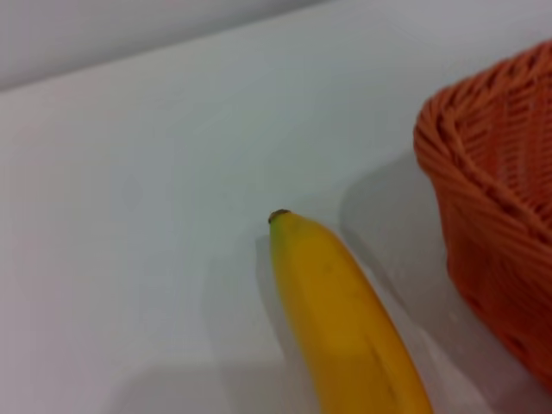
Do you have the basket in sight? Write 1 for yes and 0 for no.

1

